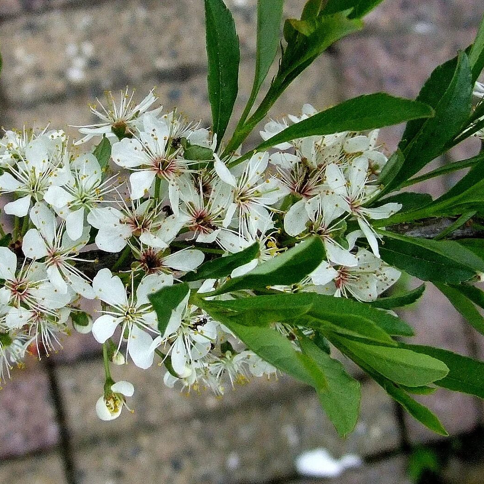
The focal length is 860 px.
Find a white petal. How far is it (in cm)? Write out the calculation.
Pixel: (185, 260)
Endpoints: (162, 262), (204, 256)
Size in the image = sqrt((204 - 162)**2 + (262 - 256)**2) = 42 px
True size ~ 1.3 cm
Depth = focal length * true size / size in the image = 860 * 1.3 / 42 = 26.6 cm
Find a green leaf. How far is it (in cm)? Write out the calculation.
Pixel: (353, 118)
Endpoints: (257, 146), (430, 108)
Size in the image = sqrt((430 - 257)**2 + (146 - 108)**2) = 177 px
True size ~ 4.9 cm
Depth = focal length * true size / size in the image = 860 * 4.9 / 177 = 23.8 cm
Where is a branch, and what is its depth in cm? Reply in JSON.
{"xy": [112, 257], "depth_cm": 27.2}
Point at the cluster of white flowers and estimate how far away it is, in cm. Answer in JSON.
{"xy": [150, 242], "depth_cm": 24.8}
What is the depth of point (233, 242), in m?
0.254
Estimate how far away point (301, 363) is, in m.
0.214
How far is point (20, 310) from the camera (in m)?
0.262
